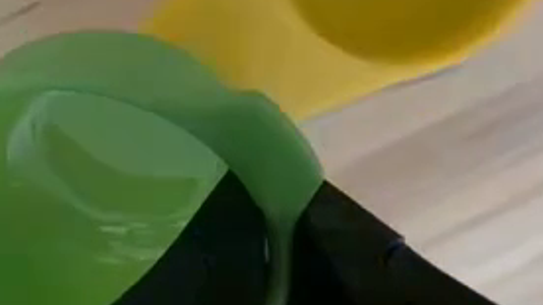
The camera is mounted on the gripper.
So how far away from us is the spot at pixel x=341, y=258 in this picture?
around 2.9 in
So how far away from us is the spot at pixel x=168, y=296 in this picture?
around 2.5 in
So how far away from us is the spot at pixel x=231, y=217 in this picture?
around 3.3 in
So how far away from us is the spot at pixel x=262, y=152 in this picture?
around 3.8 in
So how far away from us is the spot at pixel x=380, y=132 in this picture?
around 8.8 in
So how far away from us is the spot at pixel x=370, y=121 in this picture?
around 8.6 in
